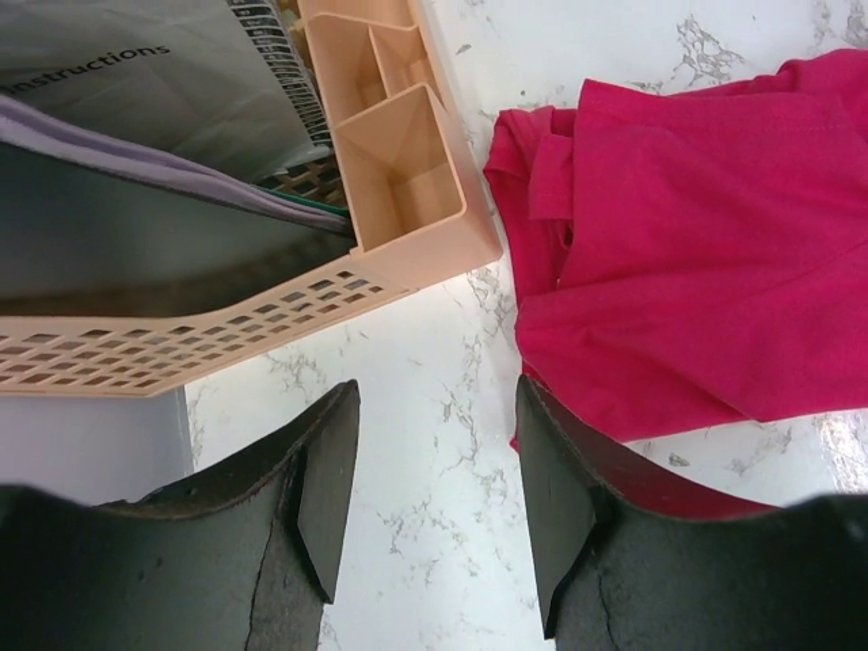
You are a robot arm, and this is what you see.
To bring the peach plastic organiser at x=384, y=111 to the crimson cloth at x=688, y=227, should the robot move it toward the left or the right side of the image?

Right.

Up or down in the image: which way must the crimson cloth at x=688, y=227 move to reach the peach plastic organiser at x=384, y=111?

Up.

